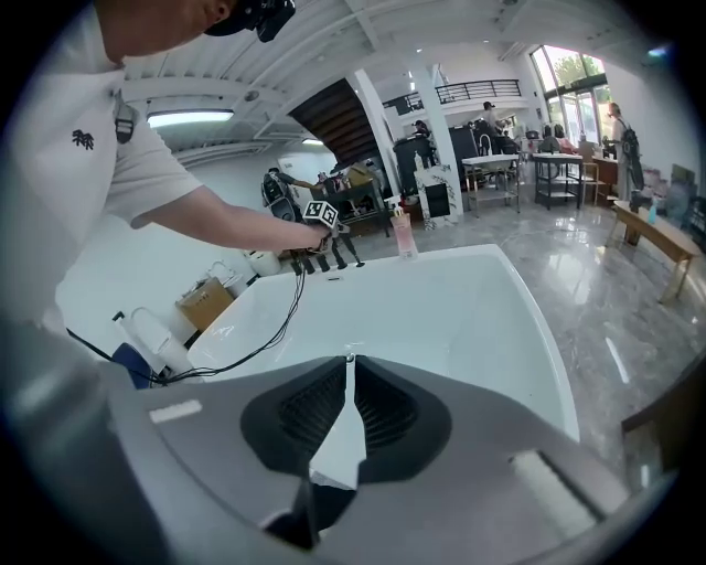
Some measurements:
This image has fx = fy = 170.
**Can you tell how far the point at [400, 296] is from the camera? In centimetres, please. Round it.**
In camera coordinates, the point at [400, 296] has a depth of 56 centimetres.

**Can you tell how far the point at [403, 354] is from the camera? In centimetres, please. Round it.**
In camera coordinates, the point at [403, 354] has a depth of 44 centimetres.

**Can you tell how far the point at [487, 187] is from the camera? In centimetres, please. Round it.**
In camera coordinates, the point at [487, 187] has a depth of 212 centimetres.

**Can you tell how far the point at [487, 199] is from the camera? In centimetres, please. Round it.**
In camera coordinates, the point at [487, 199] has a depth of 181 centimetres.

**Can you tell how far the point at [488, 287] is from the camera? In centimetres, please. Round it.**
In camera coordinates, the point at [488, 287] has a depth of 42 centimetres.

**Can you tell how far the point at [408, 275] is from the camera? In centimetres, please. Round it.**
In camera coordinates, the point at [408, 275] has a depth of 64 centimetres.

